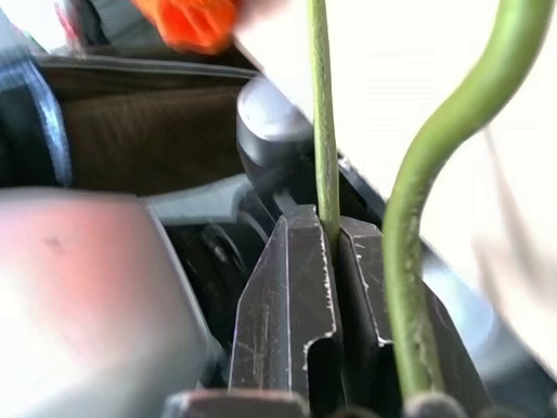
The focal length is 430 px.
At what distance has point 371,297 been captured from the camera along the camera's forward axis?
0.06 m

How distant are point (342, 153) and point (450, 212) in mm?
42

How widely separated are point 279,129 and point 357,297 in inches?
11.71

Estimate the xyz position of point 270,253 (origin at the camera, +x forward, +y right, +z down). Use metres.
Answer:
(0.075, -0.001, 0.008)

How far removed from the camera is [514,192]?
102mm

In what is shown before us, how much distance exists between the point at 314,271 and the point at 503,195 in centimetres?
6.5

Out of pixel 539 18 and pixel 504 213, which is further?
pixel 504 213

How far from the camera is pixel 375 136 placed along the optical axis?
133mm

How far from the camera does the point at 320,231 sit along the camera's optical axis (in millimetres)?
76

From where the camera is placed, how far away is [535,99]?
0.09 metres

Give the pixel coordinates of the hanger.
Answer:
(321, 98)

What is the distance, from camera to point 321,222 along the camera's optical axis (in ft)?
0.28

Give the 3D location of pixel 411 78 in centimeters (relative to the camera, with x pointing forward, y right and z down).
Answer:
(11.8, 3.7, -3.7)

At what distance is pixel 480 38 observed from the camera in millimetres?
98

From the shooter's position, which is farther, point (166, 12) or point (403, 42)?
point (166, 12)

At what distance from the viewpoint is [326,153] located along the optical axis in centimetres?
9.2

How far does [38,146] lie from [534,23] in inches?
33.47

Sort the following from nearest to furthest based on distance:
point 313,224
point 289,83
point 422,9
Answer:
point 313,224, point 422,9, point 289,83
